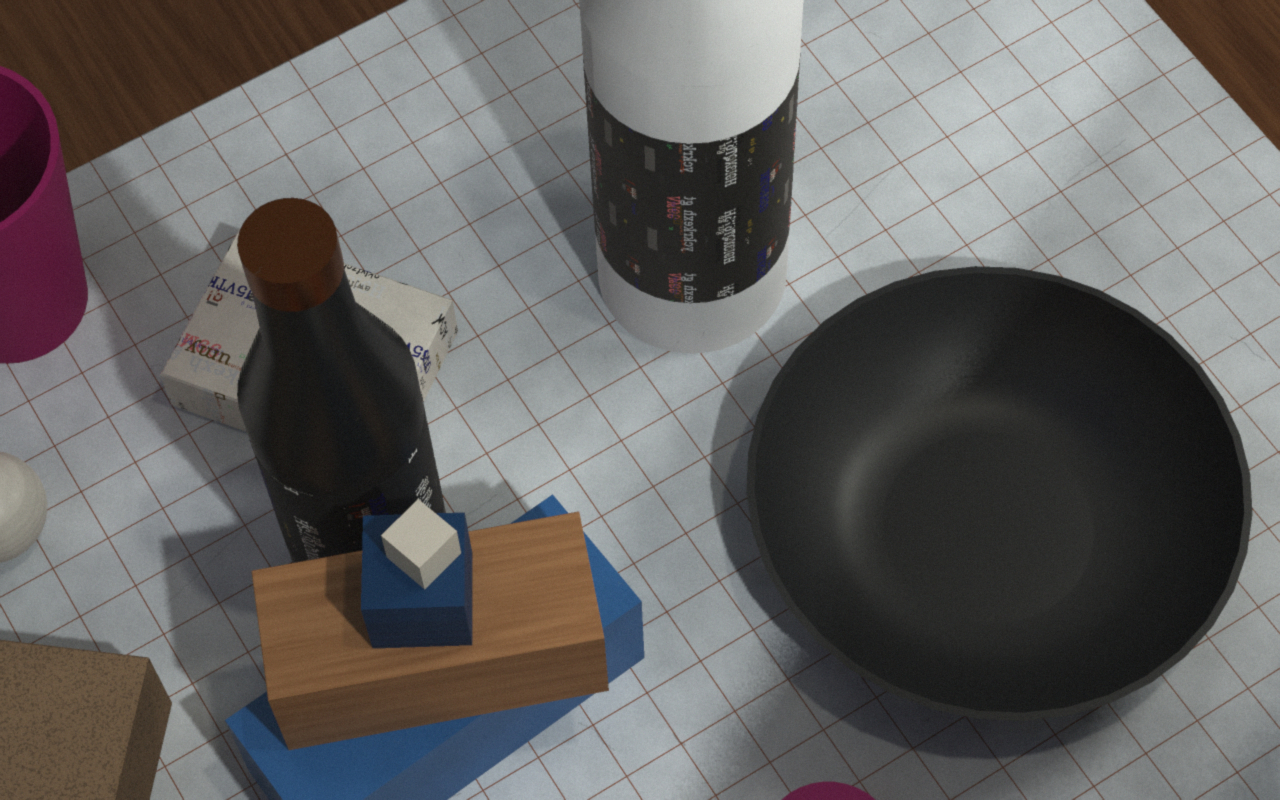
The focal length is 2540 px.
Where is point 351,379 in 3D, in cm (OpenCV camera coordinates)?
(-9.2, -0.7, 81.0)

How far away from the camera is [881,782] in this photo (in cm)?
92.1

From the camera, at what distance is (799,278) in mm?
1019

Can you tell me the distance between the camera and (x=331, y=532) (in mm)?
877

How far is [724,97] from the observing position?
33.46 inches

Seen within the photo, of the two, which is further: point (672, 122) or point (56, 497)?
point (56, 497)

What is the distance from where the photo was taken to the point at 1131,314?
0.96 m

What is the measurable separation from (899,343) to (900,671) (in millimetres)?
135

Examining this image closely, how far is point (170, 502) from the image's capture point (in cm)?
97.9

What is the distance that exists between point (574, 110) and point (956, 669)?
0.29 metres

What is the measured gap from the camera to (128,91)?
2004mm

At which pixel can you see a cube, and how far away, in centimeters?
[421,544], 80.1 centimeters

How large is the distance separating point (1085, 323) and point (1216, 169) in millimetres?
114

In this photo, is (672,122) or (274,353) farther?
(672,122)

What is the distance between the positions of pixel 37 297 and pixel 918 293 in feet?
1.10

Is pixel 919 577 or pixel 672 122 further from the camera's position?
pixel 919 577

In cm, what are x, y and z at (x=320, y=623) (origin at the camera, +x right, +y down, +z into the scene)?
(-10.6, 7.4, 84.4)

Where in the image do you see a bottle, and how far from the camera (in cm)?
(326, 389), 80.8 cm

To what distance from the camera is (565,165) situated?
3.433 ft
